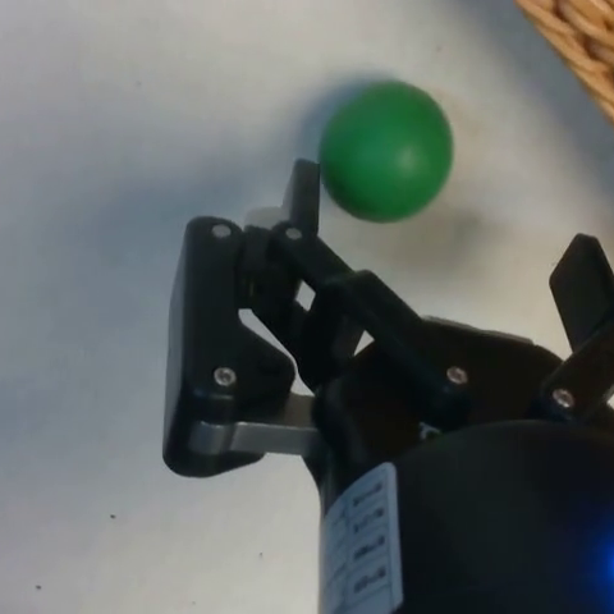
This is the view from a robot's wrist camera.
Could you tell me the width of the green ball located at (386, 150)? [cm] A rough figure will do. Spell it out. Four centimetres
What depth would a depth sensor at the camera report for the green ball located at (386, 150)? [cm] A rough figure will do. Spell it out. Twenty-three centimetres
